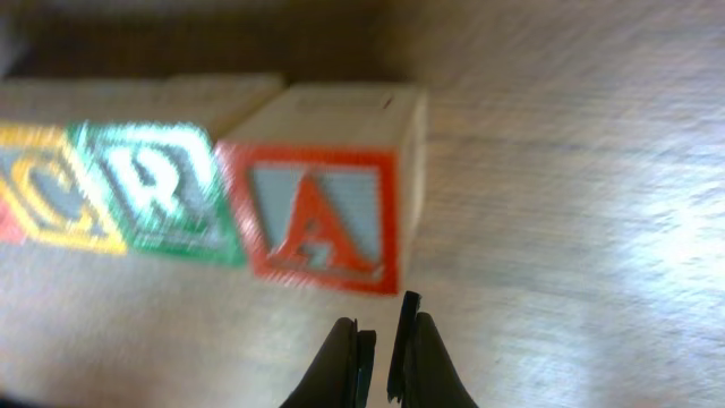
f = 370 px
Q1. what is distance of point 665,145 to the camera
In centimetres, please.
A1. roughly 7.0 centimeters

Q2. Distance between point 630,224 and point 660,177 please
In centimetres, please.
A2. roughly 1.2 centimeters

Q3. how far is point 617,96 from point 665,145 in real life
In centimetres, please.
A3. roughly 1.4 centimeters

